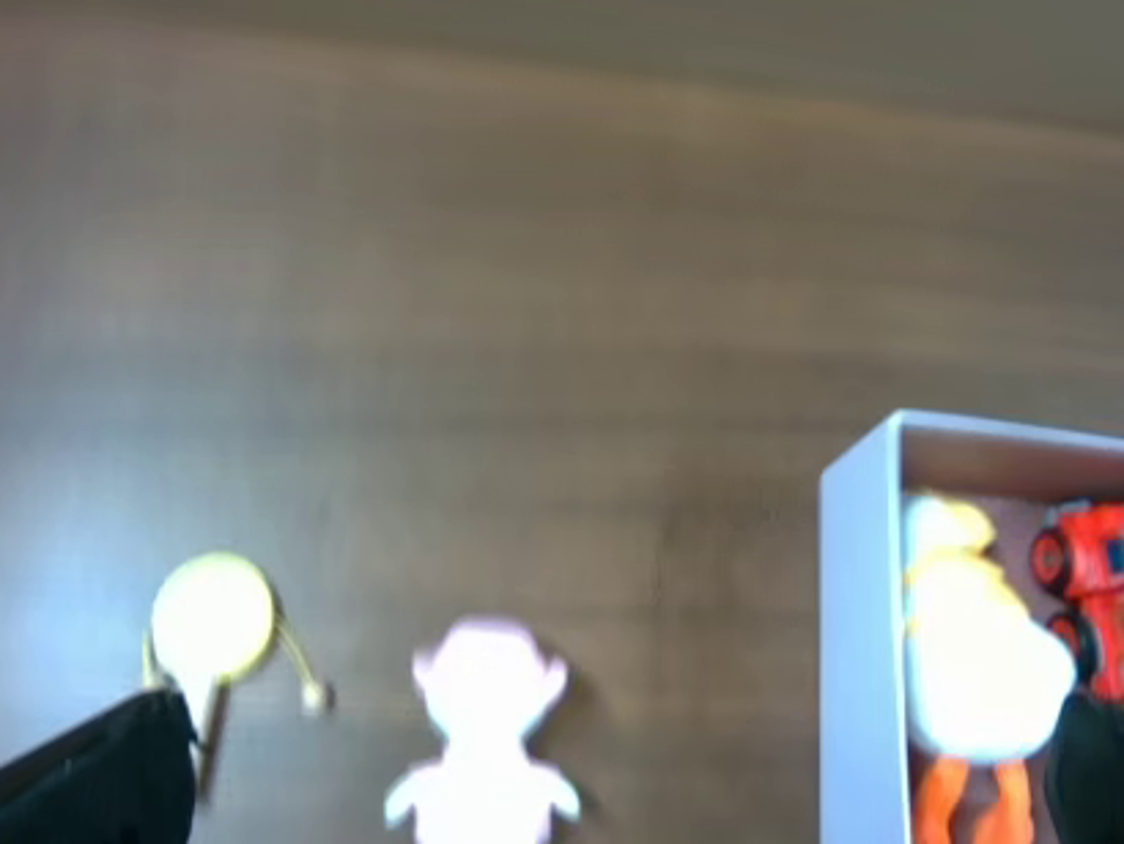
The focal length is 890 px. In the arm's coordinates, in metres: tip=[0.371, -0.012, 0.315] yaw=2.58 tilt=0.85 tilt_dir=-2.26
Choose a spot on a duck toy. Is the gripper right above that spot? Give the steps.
Duck toy: at (481, 793)
Going straight down, the gripper lands at: (523, 765)
Error right in the image ≈ -0.017 m
Error up in the image ≈ -0.011 m
Image right, in the arm's axes = (cos(yaw), sin(yaw)) = (cos(2.58), sin(2.58)) = (-0.846, 0.533)
Image up, in the arm's axes = (-sin(yaw), cos(yaw)) = (-0.533, -0.846)
Move = error right * image right + error up * image up = -0.017 * (-0.846, 0.533) + (-0.011) * (-0.533, -0.846) = (0.020, 0.000) m
Target = tip + move = (0.371, -0.012) + (0.020, 0.000) = (0.391, -0.012) m
Length of the move = sqrt(0.020^2 + 0.000^2) = 0.02000 m
Lined up (within 0.02 m)? 0.02000 >= 0.02, so no
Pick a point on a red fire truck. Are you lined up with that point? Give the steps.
Red fire truck: at (1122, 560)
Going straight down, the gripper lands at: (523, 765)
Error right in the image ≈ 0.269 m
Error up in the image ≈ 0.090 m
Image right, in the arm's axes = (cos(yaw), sin(yaw)) = (cos(2.58), sin(2.58)) = (-0.846, 0.533)
Image up, in the arm's axes = (-sin(yaw), cos(yaw)) = (-0.533, -0.846)
Move = error right * image right + error up * image up = 0.269 * (-0.846, 0.533) + 0.090 * (-0.533, -0.846) = (-0.276, 0.067) m
Target = tip + move = (0.371, -0.012) + (-0.276, 0.067) = (0.095, 0.055) m
Length of the move = sqrt((-0.276)^2 + 0.067^2) = 0.284 m
Lined up (within 0.02 m)? 0.284 >= 0.02, so no
